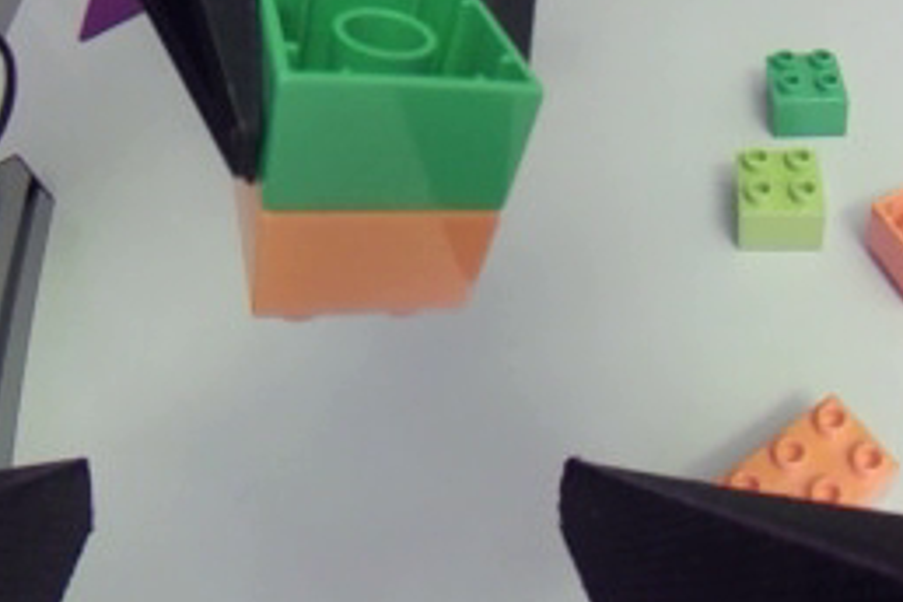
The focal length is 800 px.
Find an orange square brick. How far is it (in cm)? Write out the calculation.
Location: (334, 260)
Edges: (247, 249), (477, 273)
Span in pixels = sqrt((477 - 247)**2 + (273 - 249)**2) = 231 px
Physical span ~ 3.2 cm
Distance from the camera = focal length * physical span / span in pixels = 800 * 3.2 / 231 = 11.1 cm
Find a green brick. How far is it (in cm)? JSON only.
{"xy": [404, 89], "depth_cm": 8.5}
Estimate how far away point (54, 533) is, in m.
0.098
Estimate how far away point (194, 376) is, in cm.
30.9
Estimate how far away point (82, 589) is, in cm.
26.0
